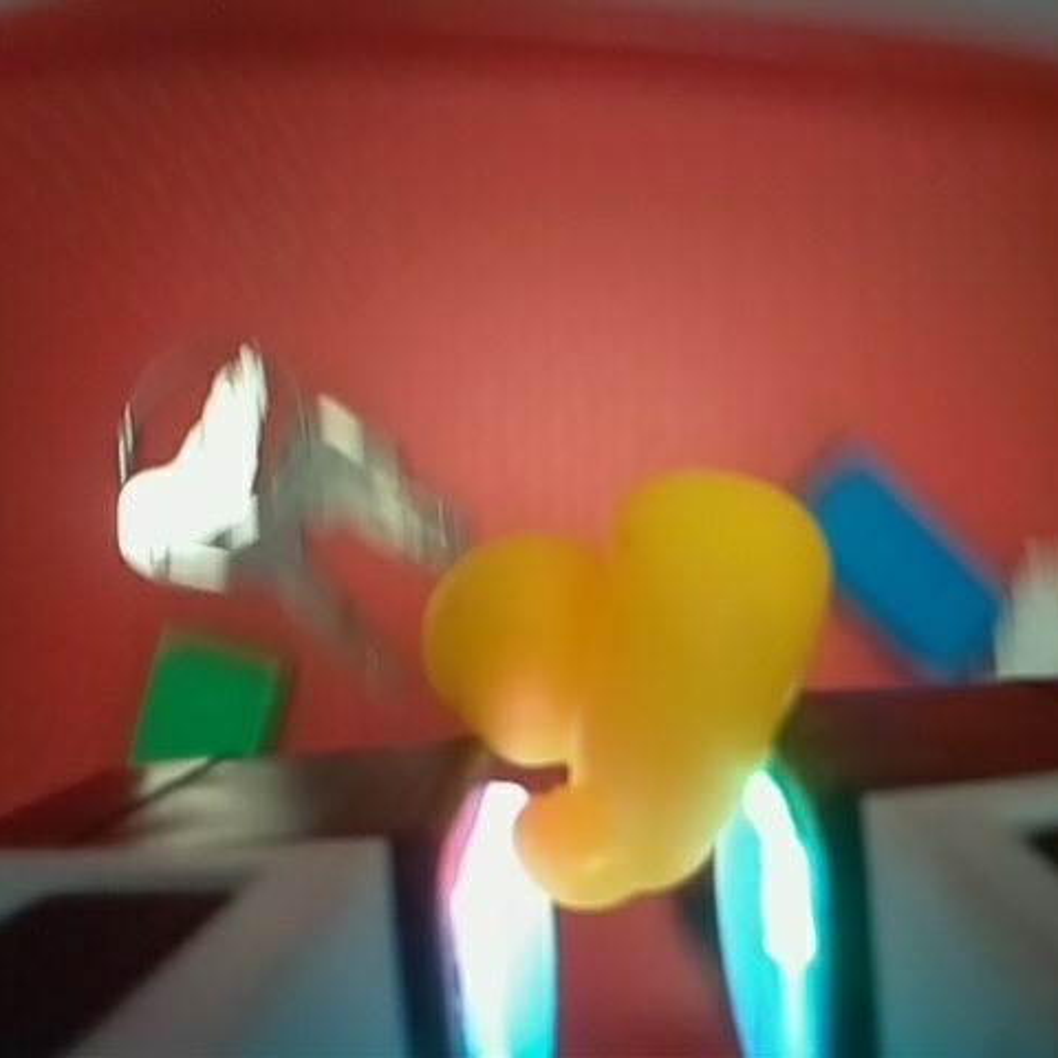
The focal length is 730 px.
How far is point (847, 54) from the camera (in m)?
0.20
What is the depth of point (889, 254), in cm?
21.3
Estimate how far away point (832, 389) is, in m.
0.21
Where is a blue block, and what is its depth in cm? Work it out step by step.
Pixel: (926, 600)
Edges: (814, 485), (989, 659)
Size in the image = √((989 - 814)² + (659 - 485)²) = 247 px
Real size ≈ 7.2 cm
Depth = focal length · real size / size in the image = 730 · 7.2 / 247 = 21.3 cm
